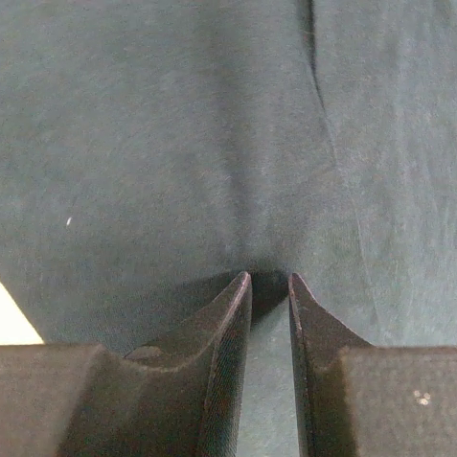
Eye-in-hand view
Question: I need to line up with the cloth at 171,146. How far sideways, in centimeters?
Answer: left by 3.1 cm

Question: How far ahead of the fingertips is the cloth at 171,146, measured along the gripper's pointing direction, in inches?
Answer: roughly 0.8 in

